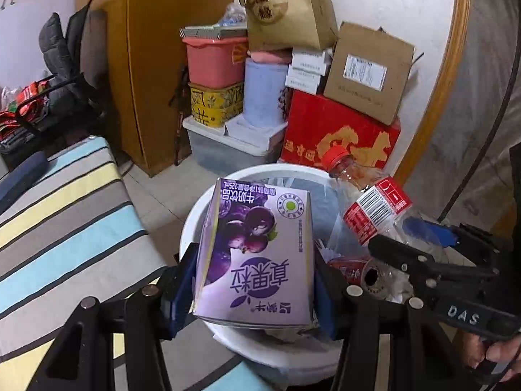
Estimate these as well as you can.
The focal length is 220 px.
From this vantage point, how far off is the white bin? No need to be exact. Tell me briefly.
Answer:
In camera coordinates, the white bin has a depth of 22 cm.
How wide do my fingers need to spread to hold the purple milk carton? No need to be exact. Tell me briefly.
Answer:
The width of the purple milk carton is 5 cm.
